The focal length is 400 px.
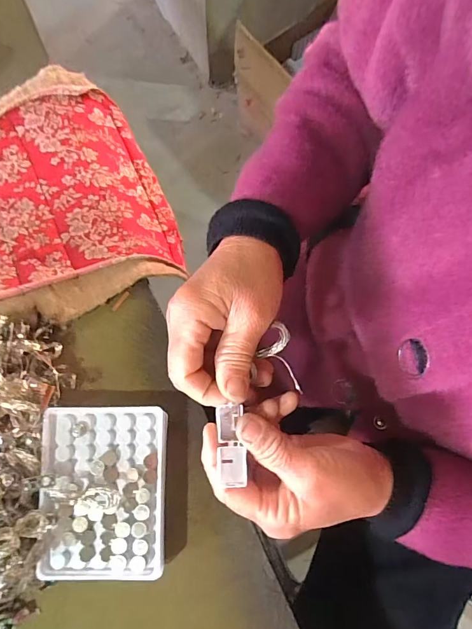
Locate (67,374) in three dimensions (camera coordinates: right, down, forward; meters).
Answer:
(-0.148, 0.060, 0.339)

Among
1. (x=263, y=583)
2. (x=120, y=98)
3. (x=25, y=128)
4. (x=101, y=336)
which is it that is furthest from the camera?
(x=120, y=98)

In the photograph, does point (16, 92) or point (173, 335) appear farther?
point (16, 92)

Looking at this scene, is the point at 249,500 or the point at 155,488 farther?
the point at 155,488

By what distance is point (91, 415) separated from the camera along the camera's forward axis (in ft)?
1.02

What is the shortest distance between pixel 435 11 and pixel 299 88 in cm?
11.7

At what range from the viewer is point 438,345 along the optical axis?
0.26 meters

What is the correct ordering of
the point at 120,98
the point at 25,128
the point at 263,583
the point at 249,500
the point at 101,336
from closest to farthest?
the point at 249,500
the point at 263,583
the point at 101,336
the point at 25,128
the point at 120,98

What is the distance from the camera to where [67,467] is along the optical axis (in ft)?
0.96

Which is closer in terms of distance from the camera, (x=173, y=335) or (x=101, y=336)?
(x=173, y=335)

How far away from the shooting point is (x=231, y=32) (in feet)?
3.95

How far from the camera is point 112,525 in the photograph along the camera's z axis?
0.905 ft

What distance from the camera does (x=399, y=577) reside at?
1.238 feet

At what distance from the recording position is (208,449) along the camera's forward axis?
255mm

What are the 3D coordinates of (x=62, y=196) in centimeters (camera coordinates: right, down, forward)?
(-16.6, -10.1, 39.7)

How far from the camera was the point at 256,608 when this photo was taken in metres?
0.28

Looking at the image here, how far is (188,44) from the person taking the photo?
133.8 centimetres

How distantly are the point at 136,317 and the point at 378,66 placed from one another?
257mm

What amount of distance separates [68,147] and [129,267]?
0.461ft

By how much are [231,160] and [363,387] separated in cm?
104.0

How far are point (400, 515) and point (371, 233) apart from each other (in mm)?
206

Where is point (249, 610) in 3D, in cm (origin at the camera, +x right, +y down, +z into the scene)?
(1.1, 24.4, 28.1)

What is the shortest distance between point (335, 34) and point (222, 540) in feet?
1.34
